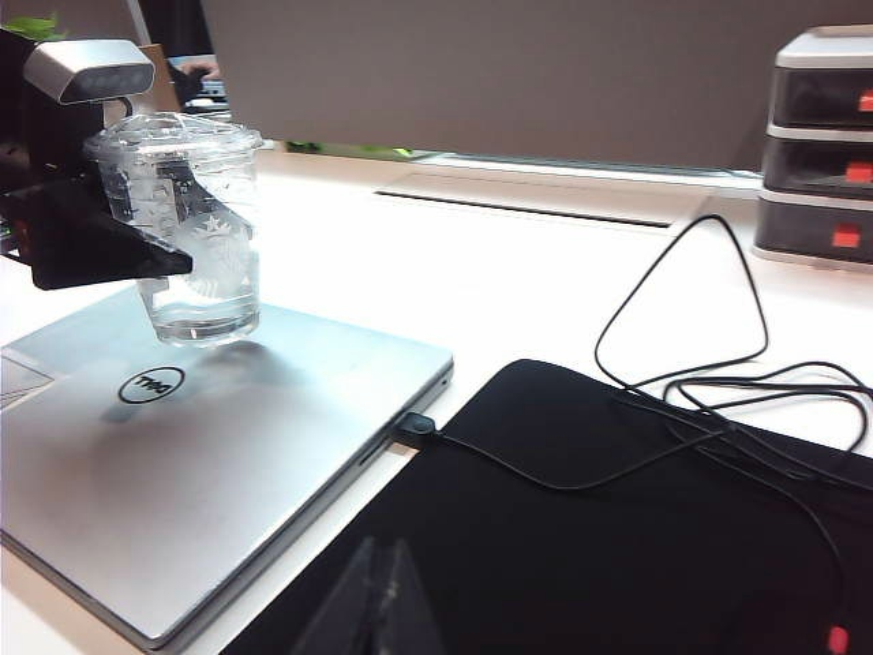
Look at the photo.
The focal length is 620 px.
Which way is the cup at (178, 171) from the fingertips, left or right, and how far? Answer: 140 millimetres left
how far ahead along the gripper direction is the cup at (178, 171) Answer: approx. 264 millimetres
